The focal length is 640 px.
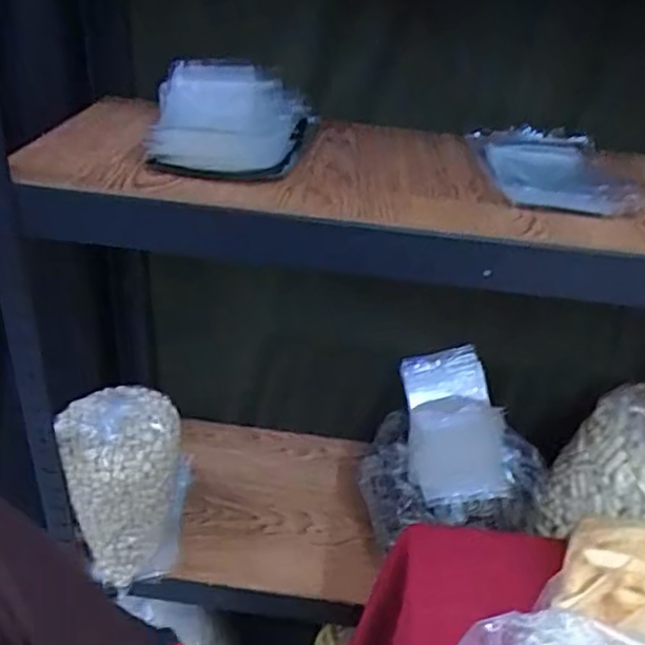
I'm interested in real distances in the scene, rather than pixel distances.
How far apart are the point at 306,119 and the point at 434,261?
0.977 feet

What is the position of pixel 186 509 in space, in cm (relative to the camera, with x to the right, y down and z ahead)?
(-19.2, 26.4, 90.3)

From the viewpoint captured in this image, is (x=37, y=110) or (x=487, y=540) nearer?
(x=487, y=540)

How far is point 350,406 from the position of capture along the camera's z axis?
1094mm

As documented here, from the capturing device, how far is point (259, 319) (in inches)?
38.99

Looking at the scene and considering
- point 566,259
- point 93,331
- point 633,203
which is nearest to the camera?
point 566,259

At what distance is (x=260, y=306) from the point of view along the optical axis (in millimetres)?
966

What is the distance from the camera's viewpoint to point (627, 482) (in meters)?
0.773

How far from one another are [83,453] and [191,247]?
0.995ft

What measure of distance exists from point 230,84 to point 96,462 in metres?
0.441

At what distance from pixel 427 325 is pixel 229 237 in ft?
1.490

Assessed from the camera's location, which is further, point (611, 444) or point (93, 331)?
point (93, 331)

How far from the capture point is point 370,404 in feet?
3.567

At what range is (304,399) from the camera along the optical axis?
3.615 ft

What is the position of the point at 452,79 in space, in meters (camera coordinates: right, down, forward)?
(0.213, -0.398, 1.050)

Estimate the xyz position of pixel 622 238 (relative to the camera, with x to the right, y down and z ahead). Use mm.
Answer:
(276, -77, 589)

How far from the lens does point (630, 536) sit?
58.0 centimetres

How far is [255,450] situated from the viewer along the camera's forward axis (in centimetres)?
102.2

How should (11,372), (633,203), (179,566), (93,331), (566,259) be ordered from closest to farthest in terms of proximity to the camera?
(566,259) → (633,203) → (11,372) → (179,566) → (93,331)

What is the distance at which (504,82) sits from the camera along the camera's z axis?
106.7 centimetres

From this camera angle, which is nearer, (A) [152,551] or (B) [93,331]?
(A) [152,551]

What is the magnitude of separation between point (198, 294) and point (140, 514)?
338 mm
